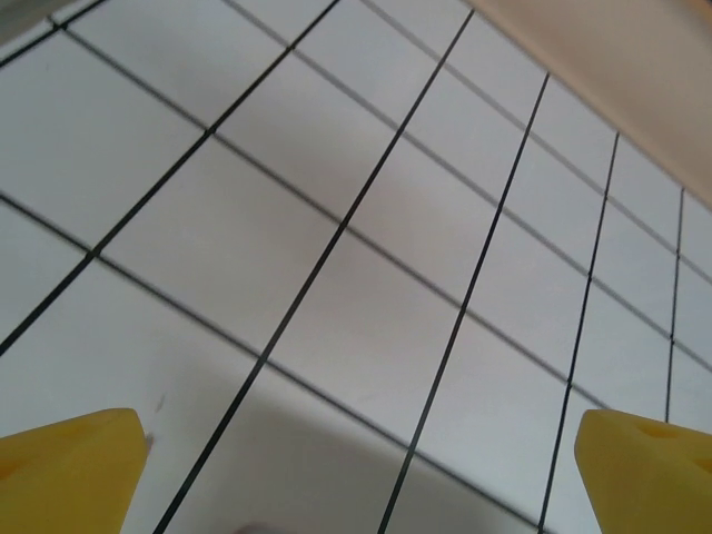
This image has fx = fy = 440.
1. What distance separates the point at x=180, y=38 from the camera?
Seen from the camera, the point at x=180, y=38 lies at a depth of 28.1 cm.
2. Say the depth of the point at x=159, y=303.
In this image, the depth of the point at x=159, y=303 is roughly 22.2 cm.
3. Okay, the point at x=524, y=47 versus the point at x=247, y=457: which one's closer to the camera?
In this photo, of the point at x=524, y=47 and the point at x=247, y=457, the one closer to the camera is the point at x=247, y=457.
4. Looking at this photo, what's the depth of the point at x=481, y=308?
As far as I can tell, the point at x=481, y=308 is 30.6 cm from the camera.
5. does the point at x=439, y=452 exceed 40 cm in distance from the camera
Write 1 for yes and 0 for no.
0
6. Estimate how far the point at x=159, y=303 lies from the point at x=180, y=38 in the physical scene.
Taking depth into account, the point at x=180, y=38 and the point at x=159, y=303 are 17.7 cm apart.
7. What is the depth value of the point at x=88, y=422?
The distance from the camera to the point at x=88, y=422 comes out to 8.2 cm.
